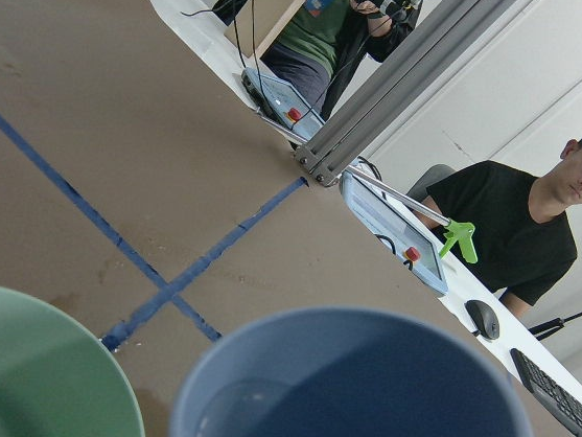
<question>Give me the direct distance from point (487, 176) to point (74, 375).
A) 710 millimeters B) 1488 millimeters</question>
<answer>B</answer>
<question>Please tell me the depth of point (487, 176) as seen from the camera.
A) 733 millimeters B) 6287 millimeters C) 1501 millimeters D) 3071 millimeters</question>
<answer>C</answer>
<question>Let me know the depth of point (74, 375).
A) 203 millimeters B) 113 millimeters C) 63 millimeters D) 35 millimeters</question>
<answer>A</answer>
